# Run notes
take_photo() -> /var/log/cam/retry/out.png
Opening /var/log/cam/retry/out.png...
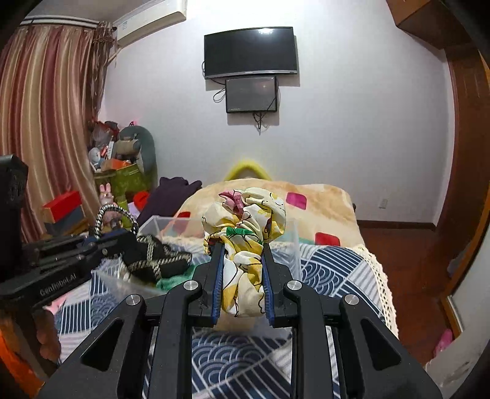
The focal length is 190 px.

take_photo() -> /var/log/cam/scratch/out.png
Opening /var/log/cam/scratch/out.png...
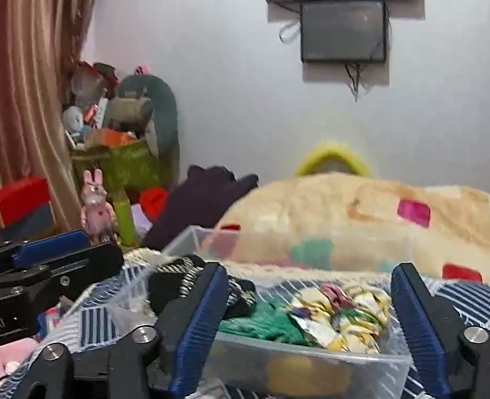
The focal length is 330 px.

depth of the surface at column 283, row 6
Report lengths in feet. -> 4.6 feet
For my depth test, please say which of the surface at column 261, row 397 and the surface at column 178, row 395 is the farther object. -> The surface at column 261, row 397
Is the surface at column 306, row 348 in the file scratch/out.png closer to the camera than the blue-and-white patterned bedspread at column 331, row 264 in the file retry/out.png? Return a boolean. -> True
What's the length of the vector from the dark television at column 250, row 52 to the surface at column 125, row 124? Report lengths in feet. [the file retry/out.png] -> 4.6 feet
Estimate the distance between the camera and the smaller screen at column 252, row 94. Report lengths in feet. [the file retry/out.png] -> 4.0 feet
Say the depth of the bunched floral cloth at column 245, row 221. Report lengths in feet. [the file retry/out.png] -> 0.4 feet
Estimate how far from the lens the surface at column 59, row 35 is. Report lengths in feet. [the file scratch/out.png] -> 5.4 feet
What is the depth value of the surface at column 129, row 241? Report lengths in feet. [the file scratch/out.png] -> 3.6 feet
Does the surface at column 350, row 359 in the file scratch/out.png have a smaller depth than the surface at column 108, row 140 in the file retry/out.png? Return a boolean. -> True
